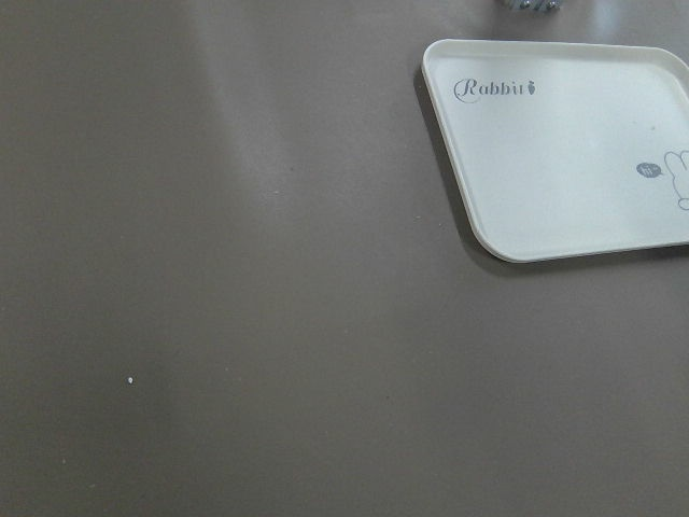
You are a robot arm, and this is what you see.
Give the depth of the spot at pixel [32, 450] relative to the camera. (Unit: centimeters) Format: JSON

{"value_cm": 26.9}

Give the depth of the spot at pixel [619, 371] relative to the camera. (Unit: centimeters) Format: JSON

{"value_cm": 36.9}

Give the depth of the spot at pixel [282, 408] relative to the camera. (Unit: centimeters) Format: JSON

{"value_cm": 30.6}

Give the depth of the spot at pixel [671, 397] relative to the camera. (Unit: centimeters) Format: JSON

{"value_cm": 36.8}

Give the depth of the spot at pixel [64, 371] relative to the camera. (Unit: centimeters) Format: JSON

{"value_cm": 28.9}

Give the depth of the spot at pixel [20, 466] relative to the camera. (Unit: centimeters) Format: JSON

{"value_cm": 26.5}

